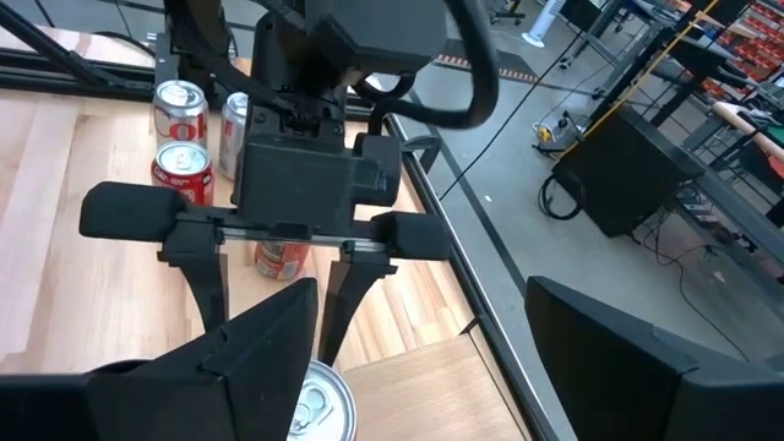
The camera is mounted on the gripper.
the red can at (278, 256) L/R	Left.
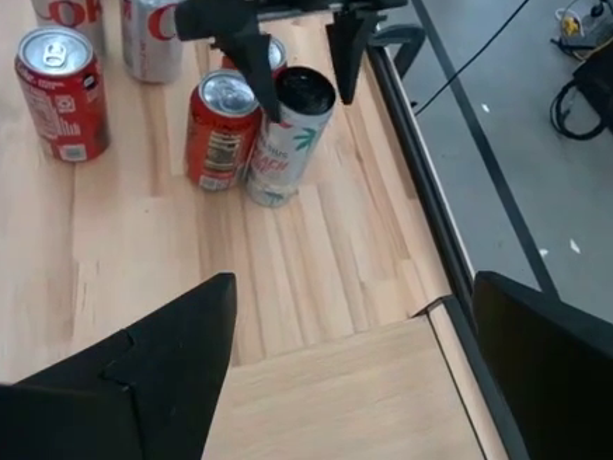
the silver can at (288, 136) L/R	Left.
